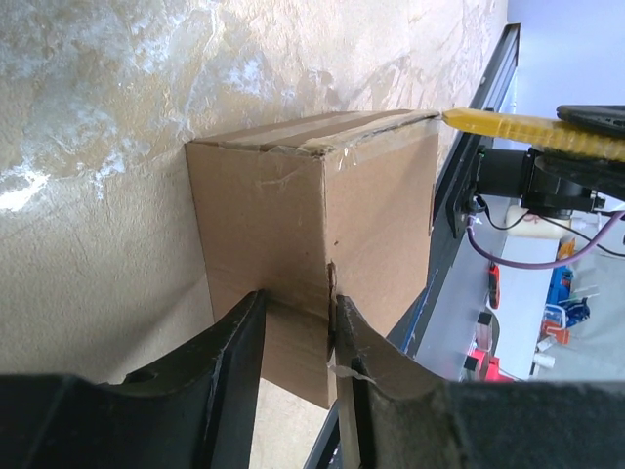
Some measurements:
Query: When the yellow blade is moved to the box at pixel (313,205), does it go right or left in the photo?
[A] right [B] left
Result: [B]
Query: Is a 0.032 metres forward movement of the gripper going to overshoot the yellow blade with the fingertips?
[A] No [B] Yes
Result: [A]
